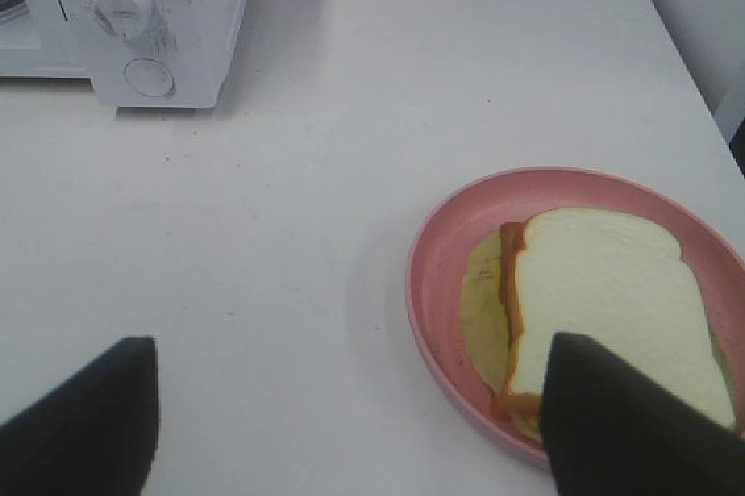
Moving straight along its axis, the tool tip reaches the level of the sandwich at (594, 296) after 216 millimetres.
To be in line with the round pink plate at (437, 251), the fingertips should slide 62 millimetres right.
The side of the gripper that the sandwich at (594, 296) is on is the right.
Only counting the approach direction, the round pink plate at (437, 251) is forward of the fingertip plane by 284 millimetres.
